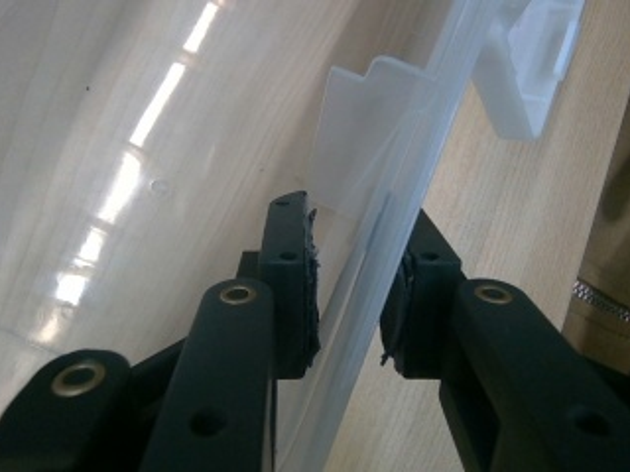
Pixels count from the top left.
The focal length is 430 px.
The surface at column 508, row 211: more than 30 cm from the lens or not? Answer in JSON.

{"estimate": false}

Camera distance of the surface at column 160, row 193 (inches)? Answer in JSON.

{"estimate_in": 7}

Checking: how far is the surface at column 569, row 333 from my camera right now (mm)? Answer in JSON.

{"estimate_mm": 209}

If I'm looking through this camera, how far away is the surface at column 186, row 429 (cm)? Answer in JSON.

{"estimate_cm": 5}

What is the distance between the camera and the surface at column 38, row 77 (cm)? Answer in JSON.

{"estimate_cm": 17}

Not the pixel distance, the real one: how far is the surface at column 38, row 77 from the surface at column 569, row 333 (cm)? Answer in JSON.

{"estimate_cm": 27}

